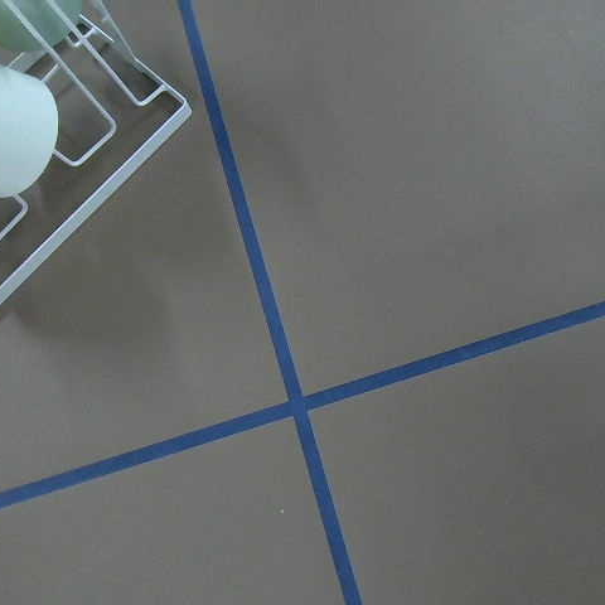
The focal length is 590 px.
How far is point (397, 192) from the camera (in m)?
0.430
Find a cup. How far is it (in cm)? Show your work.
Location: (9, 114)
Endpoints: (9, 68), (9, 195)
Size in pixels = 195 - 68 = 127 px
Actual size ≈ 7.2 cm
Distance = focal length · actual size / size in pixels = 590 · 7.2 / 127 = 33.4 cm
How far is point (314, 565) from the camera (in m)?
0.375
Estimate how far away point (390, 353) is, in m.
0.404
